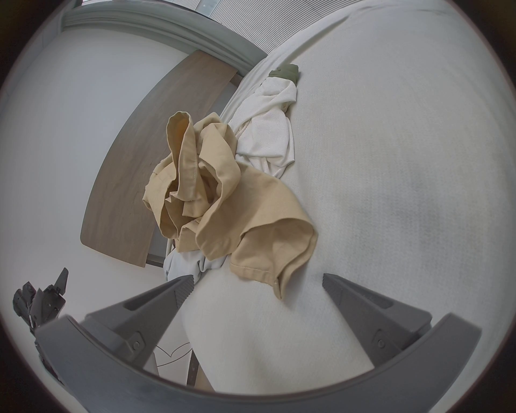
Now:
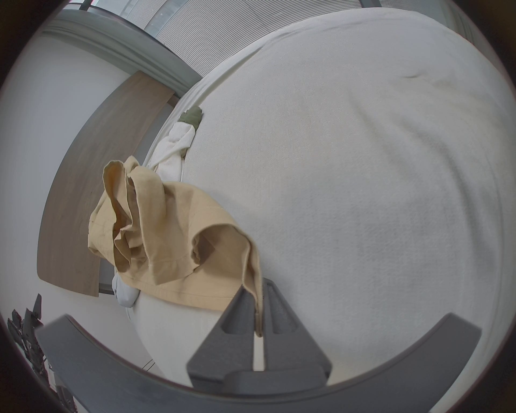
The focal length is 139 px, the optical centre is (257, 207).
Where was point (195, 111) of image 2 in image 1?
[291, 68]
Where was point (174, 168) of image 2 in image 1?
[277, 123]
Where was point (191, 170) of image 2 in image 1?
[310, 125]
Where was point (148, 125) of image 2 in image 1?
[213, 101]
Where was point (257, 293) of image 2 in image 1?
moved
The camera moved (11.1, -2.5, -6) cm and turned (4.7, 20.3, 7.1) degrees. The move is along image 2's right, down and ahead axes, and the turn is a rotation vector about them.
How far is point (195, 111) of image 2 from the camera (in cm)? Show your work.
Match in image 1: (291, 68)
Lens distortion: too large to triangulate
Estimated depth ~ 28.5 cm
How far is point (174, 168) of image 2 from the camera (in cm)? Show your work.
Match in image 1: (277, 123)
Lens distortion: too large to triangulate
Estimated depth ~ 23.4 cm
